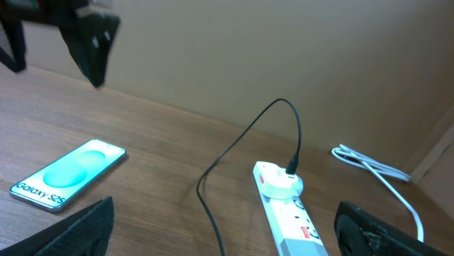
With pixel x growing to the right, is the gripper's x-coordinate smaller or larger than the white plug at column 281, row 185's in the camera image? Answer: smaller
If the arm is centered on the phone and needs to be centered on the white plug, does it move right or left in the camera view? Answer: right
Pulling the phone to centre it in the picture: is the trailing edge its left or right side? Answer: left
